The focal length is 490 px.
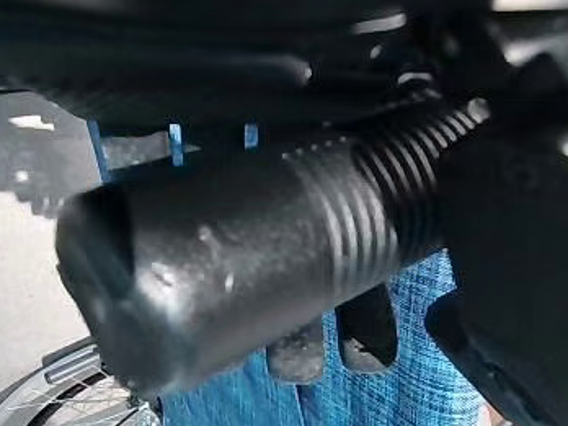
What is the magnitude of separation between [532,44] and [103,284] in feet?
0.183

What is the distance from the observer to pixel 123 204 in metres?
0.061

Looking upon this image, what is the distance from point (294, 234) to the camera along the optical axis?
6.7 centimetres

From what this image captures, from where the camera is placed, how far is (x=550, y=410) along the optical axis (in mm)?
70

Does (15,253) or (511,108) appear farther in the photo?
(15,253)

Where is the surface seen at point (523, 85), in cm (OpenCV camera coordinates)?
(2.7, -1.4, 5.9)

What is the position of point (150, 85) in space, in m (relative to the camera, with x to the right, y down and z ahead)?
(-0.017, -0.016, 0.064)

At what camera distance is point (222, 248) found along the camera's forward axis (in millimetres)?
63

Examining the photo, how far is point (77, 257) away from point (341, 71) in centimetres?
4.1

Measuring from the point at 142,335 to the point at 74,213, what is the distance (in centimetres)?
1.8

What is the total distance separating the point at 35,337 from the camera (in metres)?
0.823

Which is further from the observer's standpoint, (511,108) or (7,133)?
(7,133)

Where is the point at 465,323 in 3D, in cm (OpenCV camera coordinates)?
(2.9, 1.8, 7.8)

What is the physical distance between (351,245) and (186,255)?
0.079ft

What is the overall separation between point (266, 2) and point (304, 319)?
1.61 inches

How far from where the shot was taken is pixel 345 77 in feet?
0.226

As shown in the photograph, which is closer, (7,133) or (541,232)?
(541,232)

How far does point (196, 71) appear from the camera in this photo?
0.062 metres

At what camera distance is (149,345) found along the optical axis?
5.9cm

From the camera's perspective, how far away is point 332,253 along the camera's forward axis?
7.0cm

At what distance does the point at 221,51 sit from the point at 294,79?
0.011 metres
